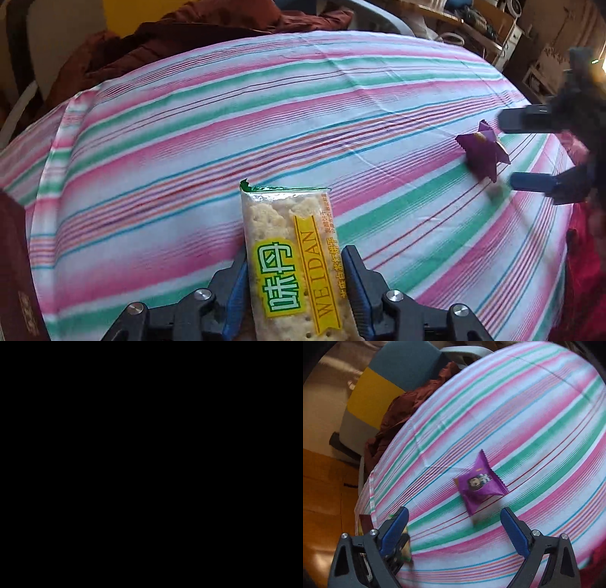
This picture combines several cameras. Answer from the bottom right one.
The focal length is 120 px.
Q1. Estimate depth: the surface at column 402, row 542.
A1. Roughly 7.5 in from the viewpoint.

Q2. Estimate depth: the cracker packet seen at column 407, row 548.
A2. Roughly 7.7 in from the viewpoint.

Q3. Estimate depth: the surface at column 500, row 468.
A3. Roughly 5.4 in from the viewpoint.

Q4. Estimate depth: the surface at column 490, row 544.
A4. Roughly 4.7 in from the viewpoint.

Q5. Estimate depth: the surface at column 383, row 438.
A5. Roughly 16.9 in from the viewpoint.

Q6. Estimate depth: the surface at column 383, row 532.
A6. Roughly 2.6 in from the viewpoint.

